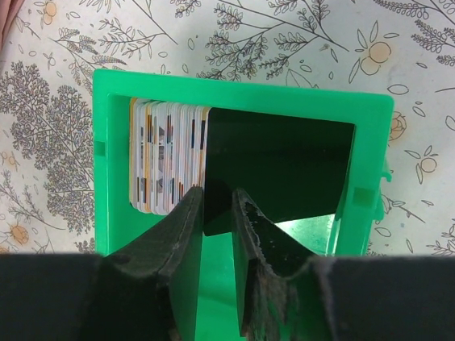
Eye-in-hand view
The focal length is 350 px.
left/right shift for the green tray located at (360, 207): Right: 5 cm.
